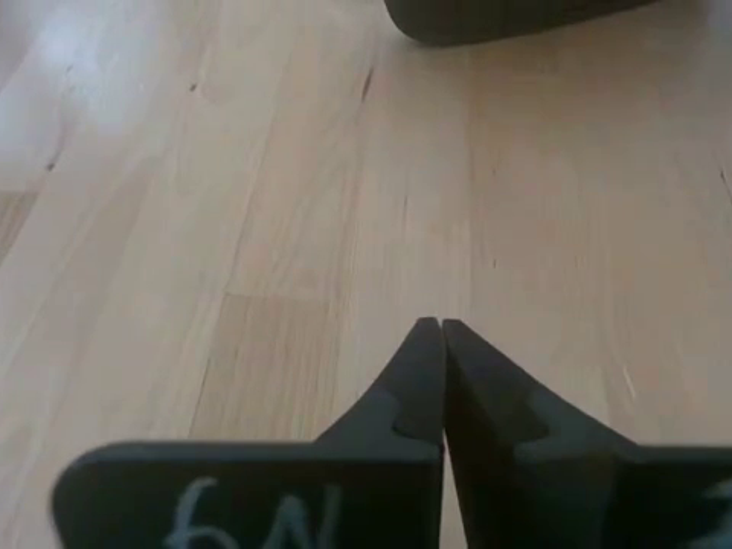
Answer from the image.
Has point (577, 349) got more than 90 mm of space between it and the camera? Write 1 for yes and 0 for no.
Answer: 1
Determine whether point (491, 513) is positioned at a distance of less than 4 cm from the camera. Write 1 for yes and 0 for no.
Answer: 0
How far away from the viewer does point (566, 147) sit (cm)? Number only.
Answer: 22.4
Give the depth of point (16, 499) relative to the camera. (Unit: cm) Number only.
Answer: 16.0
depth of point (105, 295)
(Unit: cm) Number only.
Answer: 19.5
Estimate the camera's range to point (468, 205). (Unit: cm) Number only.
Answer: 21.0
